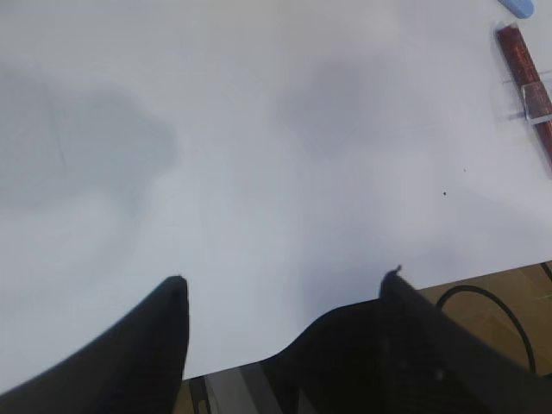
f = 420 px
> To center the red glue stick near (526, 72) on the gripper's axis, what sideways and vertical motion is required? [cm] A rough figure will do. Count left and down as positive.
(-18, -4)
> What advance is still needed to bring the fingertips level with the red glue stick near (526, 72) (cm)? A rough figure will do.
23
